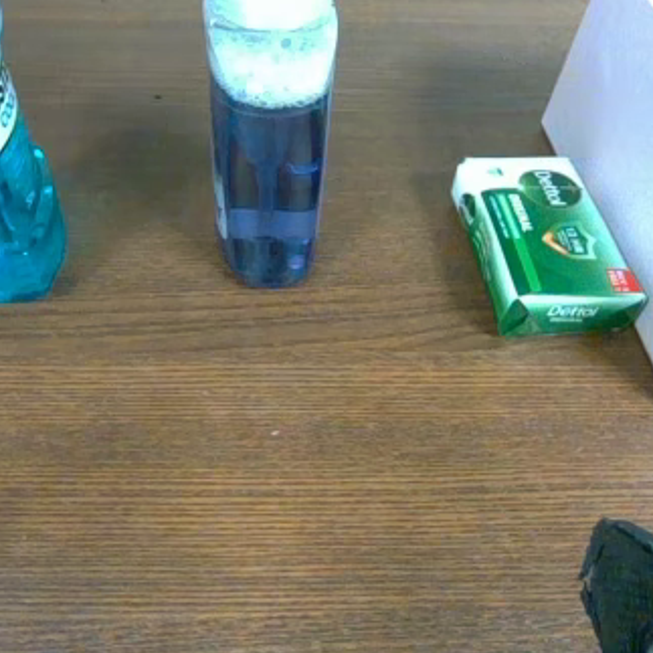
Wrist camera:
In reality, the green packet is fifty-six millimetres wide.
The estimated depth of the green packet from the camera is two hundred fifty-nine millimetres.
